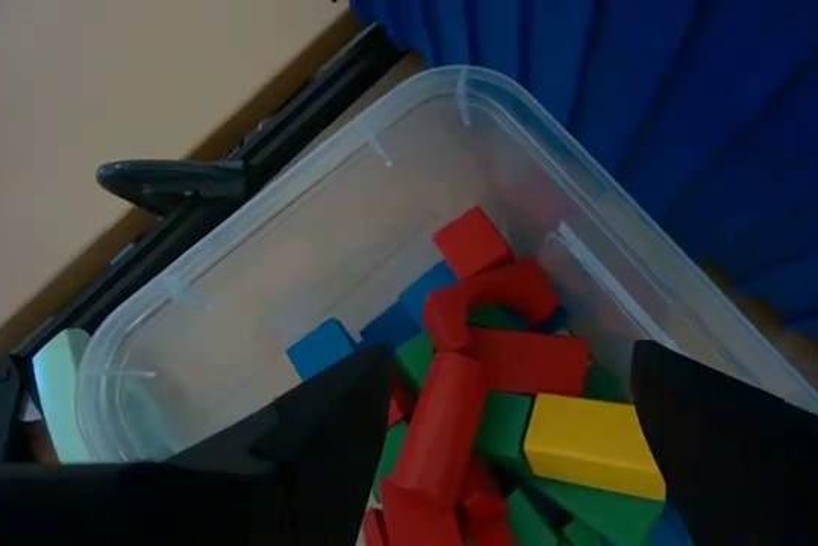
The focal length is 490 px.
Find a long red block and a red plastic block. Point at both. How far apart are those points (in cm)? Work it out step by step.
Long red block: pixel (437, 446), depth ≈ 20.5 cm
Red plastic block: pixel (471, 243), depth ≈ 24.5 cm
Difference in the image plane ≈ 8.9 cm
Depth difference = 24.5 − 20.5 = 4.0 cm
Distance = √(difference in the image plane² + depth difference²) = √(8.9² + 4.0²) = 9.8 cm
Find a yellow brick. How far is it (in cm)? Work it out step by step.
Pixel: (585, 446)
Edges: (591, 485), (607, 402)
Apparent size = √((607 − 591)² + (485 − 402)²) = 85 px
True size ≈ 3.8 cm
Distance from the camera = focal length × true size / apparent size = 490 × 3.8 / 85 = 21.9 cm
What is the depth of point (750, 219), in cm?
19.9
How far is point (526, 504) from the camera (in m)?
0.23
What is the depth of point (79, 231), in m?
0.36
